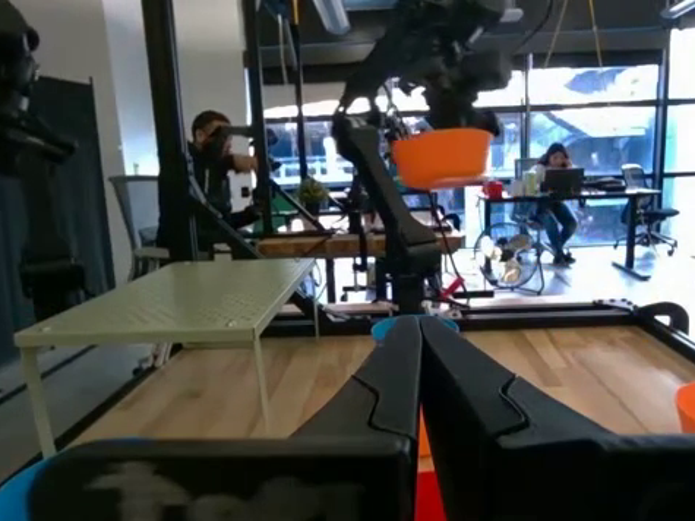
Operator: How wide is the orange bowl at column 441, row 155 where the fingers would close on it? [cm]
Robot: 6.7 cm.
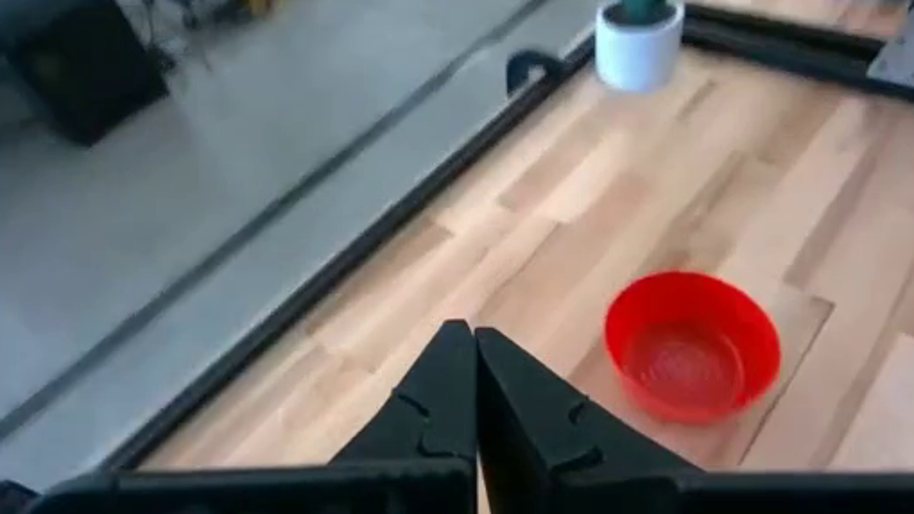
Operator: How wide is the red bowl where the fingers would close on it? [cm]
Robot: 11.3 cm.
